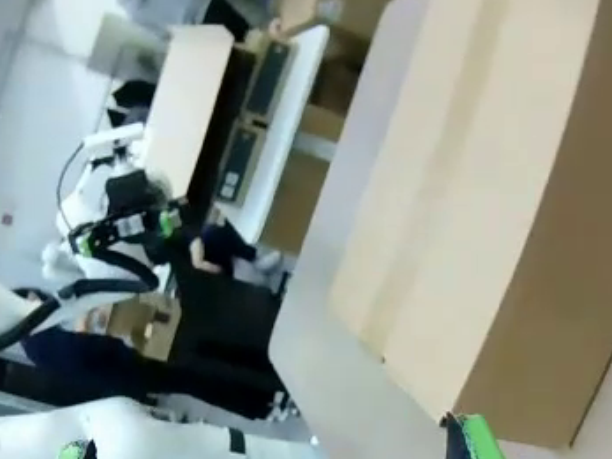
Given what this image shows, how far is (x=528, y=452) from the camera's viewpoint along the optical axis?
417 millimetres

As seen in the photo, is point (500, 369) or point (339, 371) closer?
point (500, 369)

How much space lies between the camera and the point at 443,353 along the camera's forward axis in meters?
0.38

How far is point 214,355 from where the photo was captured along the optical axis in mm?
2724

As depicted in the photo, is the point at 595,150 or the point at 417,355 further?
the point at 417,355

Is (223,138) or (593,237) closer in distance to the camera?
(593,237)

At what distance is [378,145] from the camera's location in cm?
87.0

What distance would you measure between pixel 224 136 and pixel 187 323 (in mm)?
1110

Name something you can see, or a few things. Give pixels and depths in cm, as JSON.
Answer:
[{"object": "box", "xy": [528, 191], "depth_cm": 35.0}]

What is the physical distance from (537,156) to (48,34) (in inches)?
229.31

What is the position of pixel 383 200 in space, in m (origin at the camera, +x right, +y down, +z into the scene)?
(0.065, -0.025, 0.537)

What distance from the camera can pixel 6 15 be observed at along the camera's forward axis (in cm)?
464.9

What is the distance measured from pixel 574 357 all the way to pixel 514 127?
5.69 inches

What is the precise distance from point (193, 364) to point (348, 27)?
5.152 feet

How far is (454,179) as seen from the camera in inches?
17.17

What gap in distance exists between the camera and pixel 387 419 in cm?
61.6

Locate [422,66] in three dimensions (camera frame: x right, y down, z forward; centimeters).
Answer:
(10.2, -14.2, 53.8)

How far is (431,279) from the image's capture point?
422 mm
